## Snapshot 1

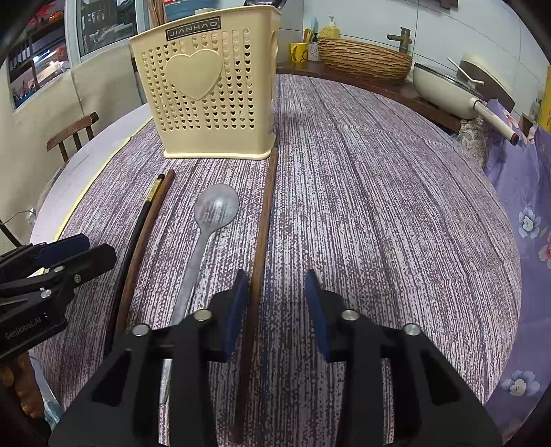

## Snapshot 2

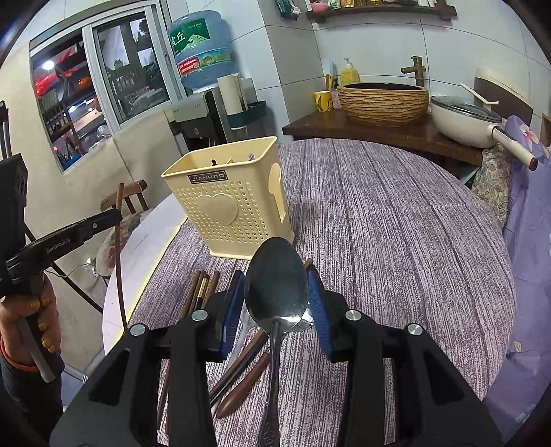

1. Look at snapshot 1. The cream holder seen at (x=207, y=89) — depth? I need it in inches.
I'd estimate 6.1 inches.
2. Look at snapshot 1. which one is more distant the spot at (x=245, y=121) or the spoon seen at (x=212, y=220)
The farther one is the spot at (x=245, y=121).
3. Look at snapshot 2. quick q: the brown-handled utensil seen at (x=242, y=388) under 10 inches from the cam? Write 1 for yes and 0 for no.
1
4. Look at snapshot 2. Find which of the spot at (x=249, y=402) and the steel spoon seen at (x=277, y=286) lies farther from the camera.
I'd go with the spot at (x=249, y=402).
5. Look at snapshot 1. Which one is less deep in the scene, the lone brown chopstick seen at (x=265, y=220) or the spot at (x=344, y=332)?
The spot at (x=344, y=332) is nearer the lens.
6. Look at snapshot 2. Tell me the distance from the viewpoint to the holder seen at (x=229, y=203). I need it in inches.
Close to 9.3 inches.
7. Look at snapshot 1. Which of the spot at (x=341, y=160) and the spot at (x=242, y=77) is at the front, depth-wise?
The spot at (x=242, y=77) is closest.
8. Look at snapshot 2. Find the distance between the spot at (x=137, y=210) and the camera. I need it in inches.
About 32.0 inches from the camera.
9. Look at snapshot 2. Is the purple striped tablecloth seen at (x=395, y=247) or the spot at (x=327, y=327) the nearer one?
The spot at (x=327, y=327) is in front.
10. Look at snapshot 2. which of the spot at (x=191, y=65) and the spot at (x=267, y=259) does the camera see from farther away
It's the spot at (x=191, y=65).
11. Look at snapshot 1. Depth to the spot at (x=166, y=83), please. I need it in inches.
About 5.8 inches.
